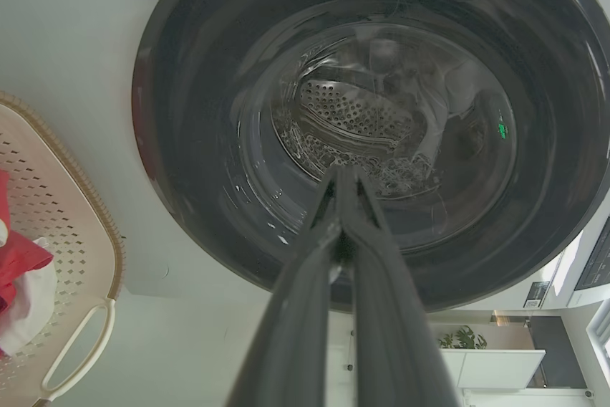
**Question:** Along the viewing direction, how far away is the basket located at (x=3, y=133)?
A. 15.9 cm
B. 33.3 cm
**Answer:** B

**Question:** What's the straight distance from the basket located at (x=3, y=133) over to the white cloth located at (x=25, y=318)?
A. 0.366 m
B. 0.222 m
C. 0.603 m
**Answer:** B

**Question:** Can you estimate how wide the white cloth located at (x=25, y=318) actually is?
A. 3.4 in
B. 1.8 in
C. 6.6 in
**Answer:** B

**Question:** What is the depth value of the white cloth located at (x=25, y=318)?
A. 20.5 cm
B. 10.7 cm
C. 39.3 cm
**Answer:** C

